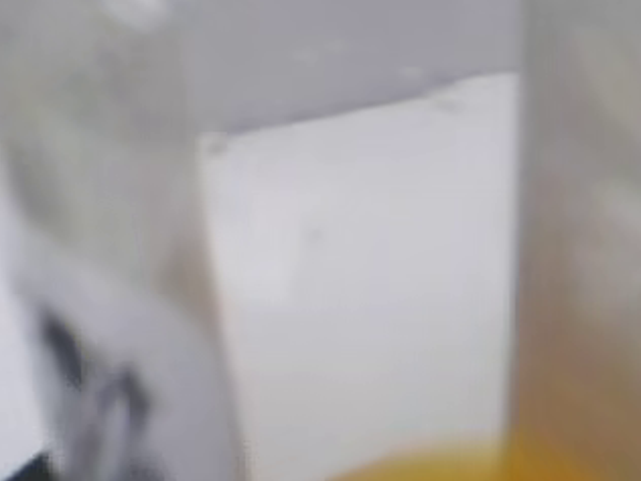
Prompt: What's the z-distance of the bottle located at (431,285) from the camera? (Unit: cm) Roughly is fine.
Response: 25

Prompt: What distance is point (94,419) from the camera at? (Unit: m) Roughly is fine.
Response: 0.20

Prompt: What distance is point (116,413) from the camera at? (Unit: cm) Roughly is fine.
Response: 21

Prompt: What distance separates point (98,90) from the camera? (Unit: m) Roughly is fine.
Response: 0.30

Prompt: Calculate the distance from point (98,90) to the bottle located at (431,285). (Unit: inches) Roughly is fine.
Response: 5

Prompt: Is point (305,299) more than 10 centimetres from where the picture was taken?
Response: Yes

